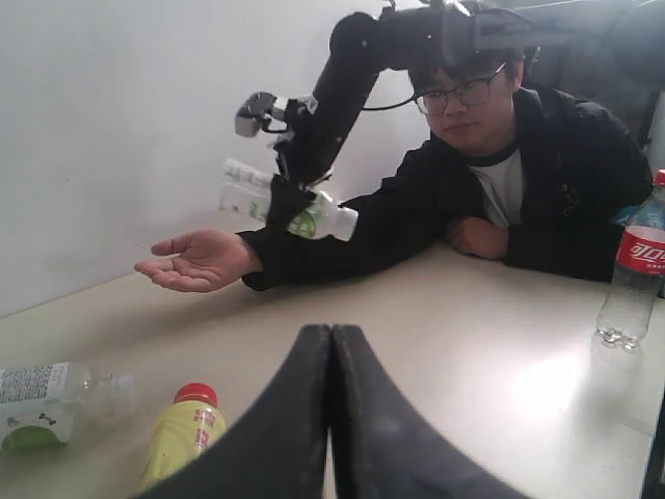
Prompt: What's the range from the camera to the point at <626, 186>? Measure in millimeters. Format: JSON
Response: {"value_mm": 863}

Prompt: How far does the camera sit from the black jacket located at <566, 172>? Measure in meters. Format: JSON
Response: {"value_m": 0.881}

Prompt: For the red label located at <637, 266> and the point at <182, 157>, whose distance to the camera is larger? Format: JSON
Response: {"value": "point at <182, 157>"}

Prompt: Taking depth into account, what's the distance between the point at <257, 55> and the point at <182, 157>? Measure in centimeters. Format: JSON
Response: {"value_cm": 22.6}

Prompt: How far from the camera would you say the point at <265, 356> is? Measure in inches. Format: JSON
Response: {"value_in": 24.6}

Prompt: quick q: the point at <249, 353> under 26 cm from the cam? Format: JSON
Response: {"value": false}

